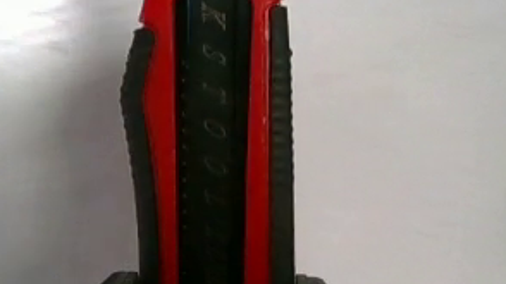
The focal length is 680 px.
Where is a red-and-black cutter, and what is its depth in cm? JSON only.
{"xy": [207, 97], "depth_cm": 12.5}
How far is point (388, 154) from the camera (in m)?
0.233
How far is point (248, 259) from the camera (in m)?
0.131
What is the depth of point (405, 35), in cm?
22.5
